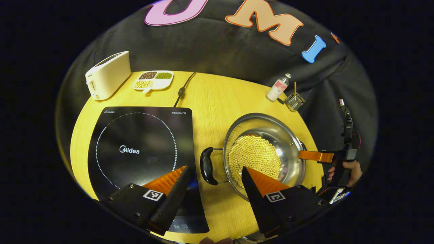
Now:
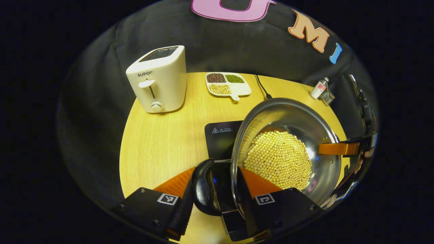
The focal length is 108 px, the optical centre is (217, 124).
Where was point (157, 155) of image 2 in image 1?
hidden
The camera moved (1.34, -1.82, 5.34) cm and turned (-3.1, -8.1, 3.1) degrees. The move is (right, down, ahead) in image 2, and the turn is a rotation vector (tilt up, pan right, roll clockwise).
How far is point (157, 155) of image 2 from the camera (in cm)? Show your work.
Match in image 1: hidden, so can't triangulate
Depth by eye ≈ 18.7 cm
